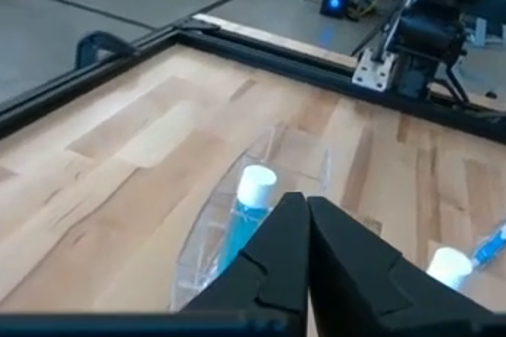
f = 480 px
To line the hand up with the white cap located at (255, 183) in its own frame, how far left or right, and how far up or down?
Left: 1.4 centimeters and down: 7.0 centimeters

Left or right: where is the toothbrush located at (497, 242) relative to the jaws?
Right

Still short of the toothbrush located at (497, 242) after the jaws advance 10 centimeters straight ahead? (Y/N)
Y

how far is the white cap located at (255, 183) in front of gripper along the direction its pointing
15.8 centimeters

